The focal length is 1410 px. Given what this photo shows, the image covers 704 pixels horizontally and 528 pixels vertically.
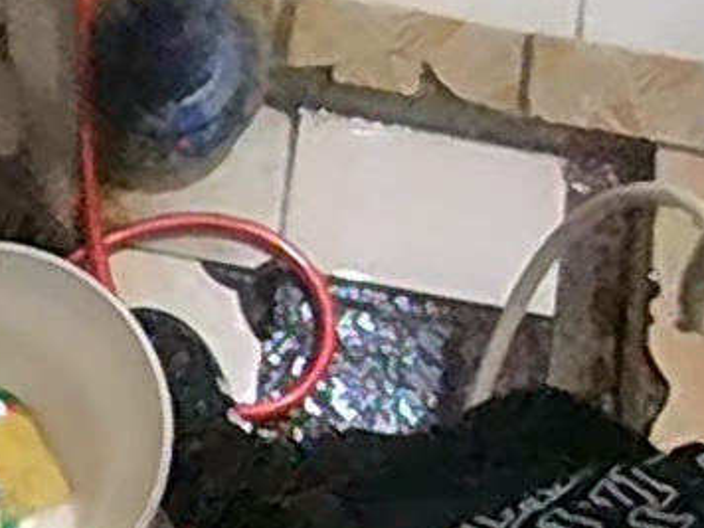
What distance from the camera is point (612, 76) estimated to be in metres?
1.648

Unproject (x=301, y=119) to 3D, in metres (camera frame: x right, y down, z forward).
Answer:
(-0.058, -0.163, 1.619)

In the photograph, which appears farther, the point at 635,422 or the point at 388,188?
the point at 388,188

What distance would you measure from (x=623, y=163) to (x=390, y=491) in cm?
44.2

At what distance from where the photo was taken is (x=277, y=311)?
1533 millimetres

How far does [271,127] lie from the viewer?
1.601 metres

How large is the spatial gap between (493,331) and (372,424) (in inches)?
6.81

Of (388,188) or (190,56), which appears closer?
(190,56)

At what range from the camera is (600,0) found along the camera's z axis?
1.959m

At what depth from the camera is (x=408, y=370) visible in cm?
154.7

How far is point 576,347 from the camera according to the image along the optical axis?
62.26 inches

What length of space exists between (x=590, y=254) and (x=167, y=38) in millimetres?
505

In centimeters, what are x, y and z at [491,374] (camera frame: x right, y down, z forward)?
(14.4, 11.8, 157.9)

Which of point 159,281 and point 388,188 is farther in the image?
point 388,188

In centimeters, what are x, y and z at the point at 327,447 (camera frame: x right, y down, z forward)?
(-2.8, 19.0, 149.0)

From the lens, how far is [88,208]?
4.886 ft

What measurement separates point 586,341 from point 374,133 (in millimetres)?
319

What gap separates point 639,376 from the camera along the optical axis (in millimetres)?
1542

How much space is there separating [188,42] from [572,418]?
22.12 inches

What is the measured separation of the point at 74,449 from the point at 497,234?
0.549 metres

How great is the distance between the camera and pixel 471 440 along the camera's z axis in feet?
4.999
